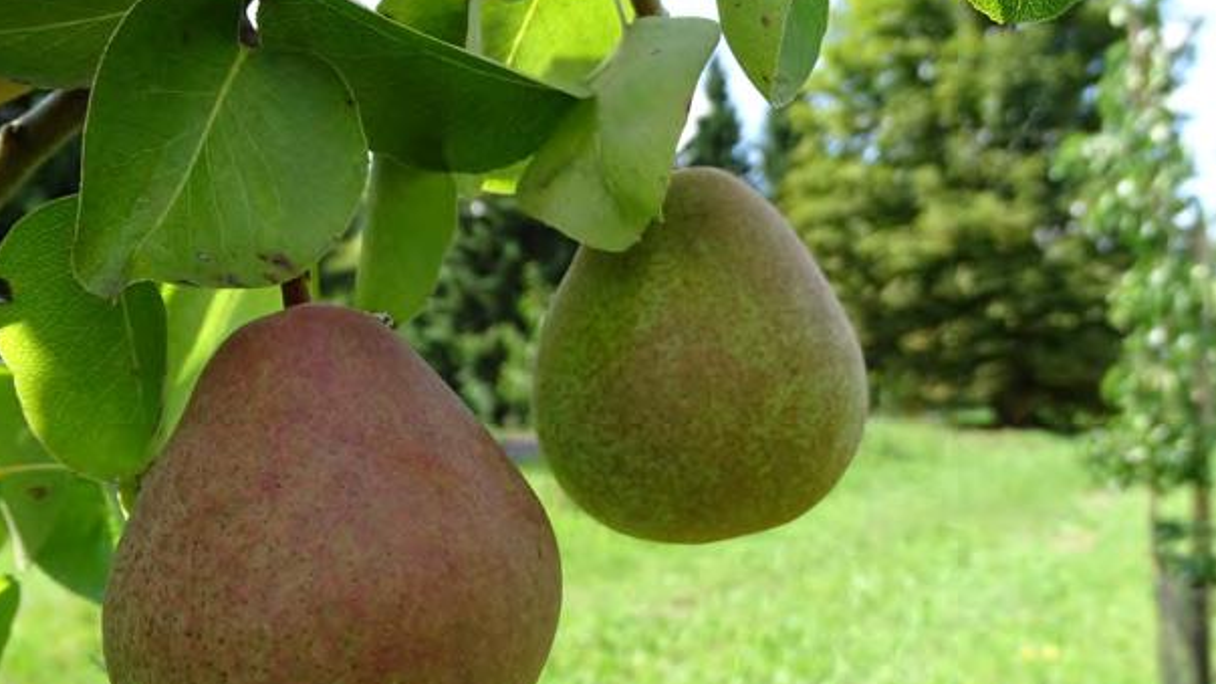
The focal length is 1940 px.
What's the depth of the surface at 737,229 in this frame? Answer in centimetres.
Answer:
Depth: 43.5 cm.
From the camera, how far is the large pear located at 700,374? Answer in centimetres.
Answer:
Roughly 42.3 cm from the viewpoint.
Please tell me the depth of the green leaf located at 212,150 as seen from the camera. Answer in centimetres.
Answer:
The green leaf located at 212,150 sits about 38.7 cm away.
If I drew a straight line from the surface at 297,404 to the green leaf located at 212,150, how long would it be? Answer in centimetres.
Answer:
Roughly 5.4 cm in a straight line.
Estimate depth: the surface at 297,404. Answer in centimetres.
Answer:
Roughly 39.4 cm.
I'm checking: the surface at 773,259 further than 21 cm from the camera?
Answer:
Yes
